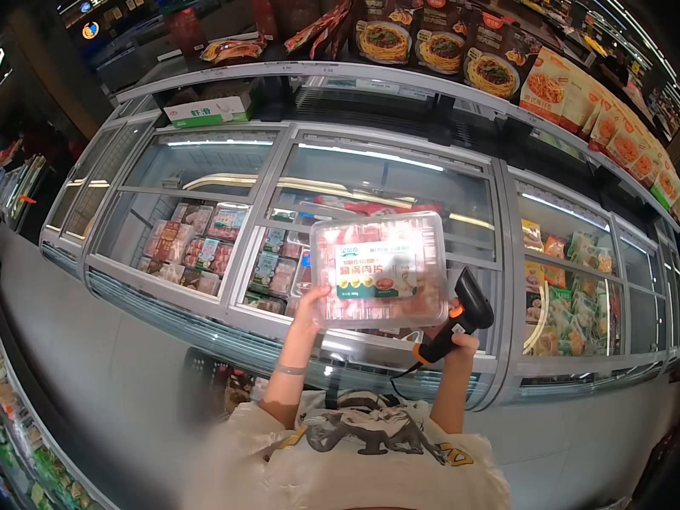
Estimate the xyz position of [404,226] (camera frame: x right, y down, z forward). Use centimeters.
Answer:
(9.9, -4.4, 39.5)

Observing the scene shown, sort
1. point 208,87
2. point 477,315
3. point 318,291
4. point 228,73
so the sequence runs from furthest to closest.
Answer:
point 208,87
point 228,73
point 318,291
point 477,315

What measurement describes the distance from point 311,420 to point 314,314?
18.0 centimetres

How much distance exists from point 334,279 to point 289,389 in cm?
21.1

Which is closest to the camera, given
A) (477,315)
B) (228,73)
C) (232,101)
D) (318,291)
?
(477,315)

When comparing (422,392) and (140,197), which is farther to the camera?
(140,197)

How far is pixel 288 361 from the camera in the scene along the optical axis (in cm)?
42.0

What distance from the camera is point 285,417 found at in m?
0.386

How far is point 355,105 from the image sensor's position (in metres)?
0.845

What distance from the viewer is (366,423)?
12.07 inches

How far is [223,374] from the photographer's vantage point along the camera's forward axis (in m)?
1.131

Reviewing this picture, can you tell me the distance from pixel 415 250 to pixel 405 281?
4.9 cm

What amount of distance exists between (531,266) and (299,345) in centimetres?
92.2

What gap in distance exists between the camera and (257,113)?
2.745 feet

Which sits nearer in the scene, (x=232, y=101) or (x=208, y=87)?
(x=232, y=101)

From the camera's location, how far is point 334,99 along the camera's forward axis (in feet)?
2.826

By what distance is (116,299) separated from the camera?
76.1cm

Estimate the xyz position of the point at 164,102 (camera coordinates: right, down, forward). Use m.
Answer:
(-0.759, -0.675, 0.804)

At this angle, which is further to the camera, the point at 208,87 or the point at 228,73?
the point at 208,87

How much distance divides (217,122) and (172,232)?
0.512m

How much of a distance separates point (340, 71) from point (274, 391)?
2.530ft

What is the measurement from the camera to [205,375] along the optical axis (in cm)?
100.7

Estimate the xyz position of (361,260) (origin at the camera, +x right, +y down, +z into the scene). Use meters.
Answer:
(0.033, 0.008, 0.404)
